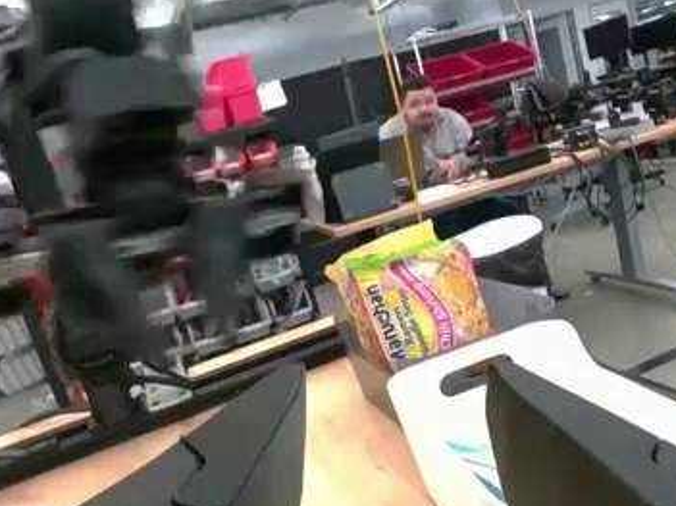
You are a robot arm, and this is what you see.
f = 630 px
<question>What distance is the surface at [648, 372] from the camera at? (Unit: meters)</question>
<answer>2.19 meters</answer>
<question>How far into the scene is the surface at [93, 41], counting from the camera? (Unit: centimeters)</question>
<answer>32 centimeters</answer>
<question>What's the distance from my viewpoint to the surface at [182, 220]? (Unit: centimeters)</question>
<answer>32 centimeters</answer>
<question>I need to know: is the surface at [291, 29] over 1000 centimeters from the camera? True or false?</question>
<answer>False</answer>
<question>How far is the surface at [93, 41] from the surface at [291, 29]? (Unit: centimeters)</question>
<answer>491 centimeters</answer>
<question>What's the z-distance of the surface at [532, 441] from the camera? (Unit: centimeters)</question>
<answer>8 centimeters</answer>
